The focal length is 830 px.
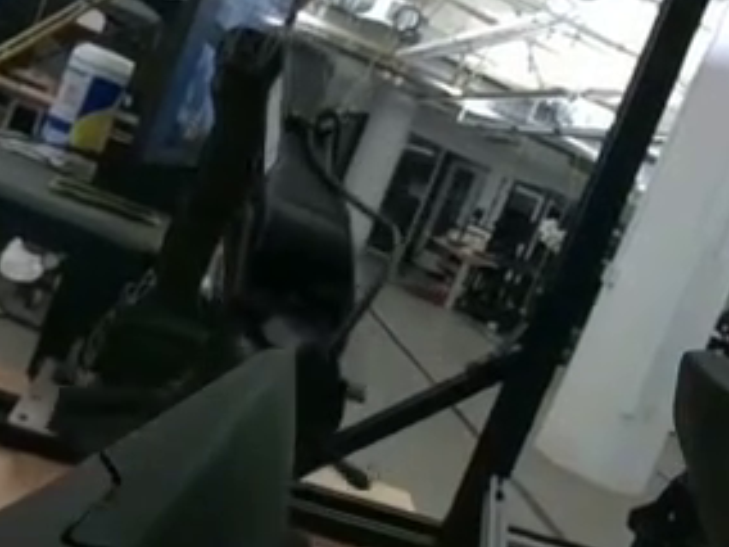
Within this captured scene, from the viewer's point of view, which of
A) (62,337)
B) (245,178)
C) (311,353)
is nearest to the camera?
(311,353)

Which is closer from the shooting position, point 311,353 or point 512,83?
point 311,353

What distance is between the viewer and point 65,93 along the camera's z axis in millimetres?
1649

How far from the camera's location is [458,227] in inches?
211.74

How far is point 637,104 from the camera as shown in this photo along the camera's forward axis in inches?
32.12

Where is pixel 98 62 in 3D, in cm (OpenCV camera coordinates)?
(-51.7, -41.2, 164.5)

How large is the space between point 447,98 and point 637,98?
193.05 inches

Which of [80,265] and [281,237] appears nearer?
[281,237]

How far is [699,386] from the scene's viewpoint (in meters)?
0.10

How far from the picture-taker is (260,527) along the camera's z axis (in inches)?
3.50

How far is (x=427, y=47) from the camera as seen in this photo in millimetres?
5573

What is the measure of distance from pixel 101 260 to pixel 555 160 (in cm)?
470.5

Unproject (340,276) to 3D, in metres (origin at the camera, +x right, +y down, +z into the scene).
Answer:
(-0.013, 0.001, 0.468)

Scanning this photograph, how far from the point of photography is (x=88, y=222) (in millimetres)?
1089

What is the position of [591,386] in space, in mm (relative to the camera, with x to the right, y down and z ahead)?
(1206, 596, 4367)

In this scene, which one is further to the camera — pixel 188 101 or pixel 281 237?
pixel 188 101

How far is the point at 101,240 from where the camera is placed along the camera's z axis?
1.06 m

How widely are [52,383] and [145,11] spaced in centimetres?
89.8

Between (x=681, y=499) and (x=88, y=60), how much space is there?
1331mm

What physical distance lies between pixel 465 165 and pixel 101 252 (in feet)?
15.00

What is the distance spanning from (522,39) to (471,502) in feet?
16.56

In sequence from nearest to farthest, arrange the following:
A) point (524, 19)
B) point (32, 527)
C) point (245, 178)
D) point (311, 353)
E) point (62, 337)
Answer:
point (32, 527) < point (311, 353) < point (245, 178) < point (62, 337) < point (524, 19)

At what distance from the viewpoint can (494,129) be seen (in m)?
5.50
